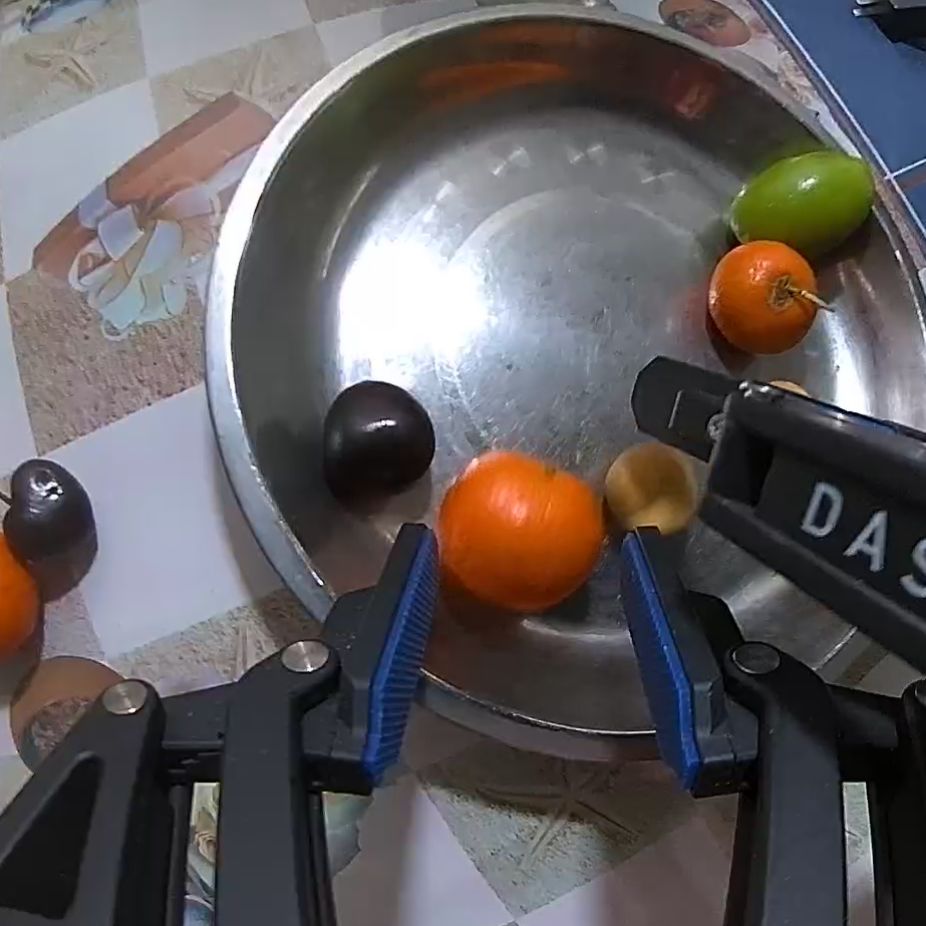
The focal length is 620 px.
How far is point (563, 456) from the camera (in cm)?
18.0
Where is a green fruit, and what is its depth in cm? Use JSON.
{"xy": [811, 199], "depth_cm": 18.8}
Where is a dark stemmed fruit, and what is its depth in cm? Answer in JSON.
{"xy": [375, 425], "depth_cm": 14.8}
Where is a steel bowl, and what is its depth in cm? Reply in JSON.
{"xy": [482, 217], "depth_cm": 19.6}
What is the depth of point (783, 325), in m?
0.181
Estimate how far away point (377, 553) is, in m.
0.150
